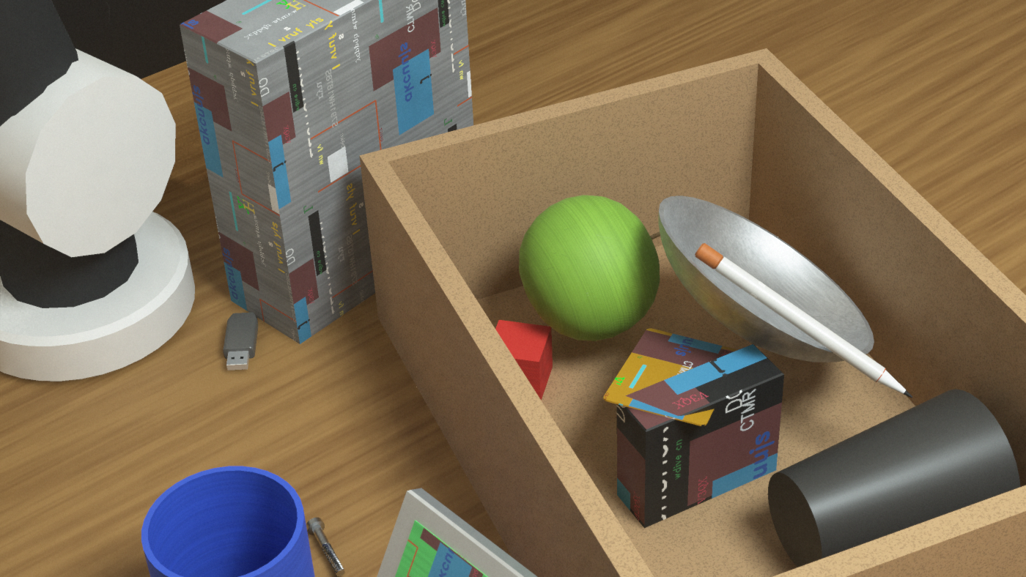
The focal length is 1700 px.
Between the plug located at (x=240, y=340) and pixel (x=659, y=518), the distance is 281 millimetres.
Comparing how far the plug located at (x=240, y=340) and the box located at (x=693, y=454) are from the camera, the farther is the plug.
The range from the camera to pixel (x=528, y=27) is 1292 millimetres.
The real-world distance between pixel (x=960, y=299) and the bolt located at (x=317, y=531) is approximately 354 millimetres.
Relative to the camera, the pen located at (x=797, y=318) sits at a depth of 864 millimetres.
